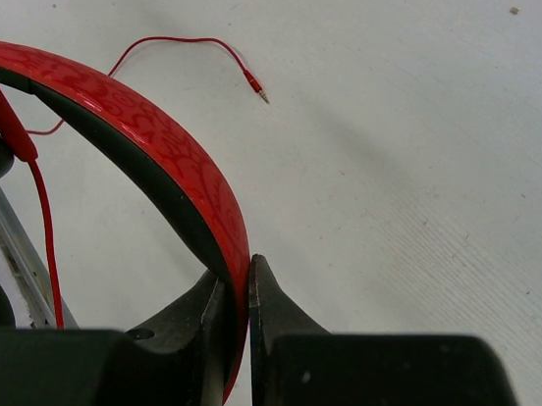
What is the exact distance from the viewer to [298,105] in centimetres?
35.6

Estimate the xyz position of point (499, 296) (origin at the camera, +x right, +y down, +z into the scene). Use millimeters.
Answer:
(161, 66, 271)

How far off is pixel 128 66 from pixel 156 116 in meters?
0.376

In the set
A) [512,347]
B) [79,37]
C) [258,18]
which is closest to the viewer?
[512,347]

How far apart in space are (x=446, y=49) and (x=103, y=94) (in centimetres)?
30.2

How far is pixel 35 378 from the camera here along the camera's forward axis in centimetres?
3.0

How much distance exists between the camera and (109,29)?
462mm

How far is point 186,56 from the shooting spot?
413 millimetres

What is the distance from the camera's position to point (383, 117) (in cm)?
32.7

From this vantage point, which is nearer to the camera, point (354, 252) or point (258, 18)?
point (354, 252)

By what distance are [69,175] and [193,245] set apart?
0.389 meters

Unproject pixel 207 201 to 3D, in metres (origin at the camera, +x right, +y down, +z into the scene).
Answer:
(-0.018, 0.000, 0.107)

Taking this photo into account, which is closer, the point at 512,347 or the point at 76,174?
the point at 512,347

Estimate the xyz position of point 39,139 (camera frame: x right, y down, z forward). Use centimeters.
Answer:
(-28.5, -7.8, 46.5)

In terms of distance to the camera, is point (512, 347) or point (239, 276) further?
point (512, 347)

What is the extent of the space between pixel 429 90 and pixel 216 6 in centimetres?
24.0

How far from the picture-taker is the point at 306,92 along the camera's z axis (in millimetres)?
356

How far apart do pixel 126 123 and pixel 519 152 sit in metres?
0.289

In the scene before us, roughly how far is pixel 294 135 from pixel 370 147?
0.226 feet

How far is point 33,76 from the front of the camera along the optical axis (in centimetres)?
9.9

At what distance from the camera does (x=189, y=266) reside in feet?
1.176

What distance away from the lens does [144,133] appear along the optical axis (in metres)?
0.102

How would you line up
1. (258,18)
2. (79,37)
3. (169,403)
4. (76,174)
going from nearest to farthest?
(169,403)
(258,18)
(76,174)
(79,37)
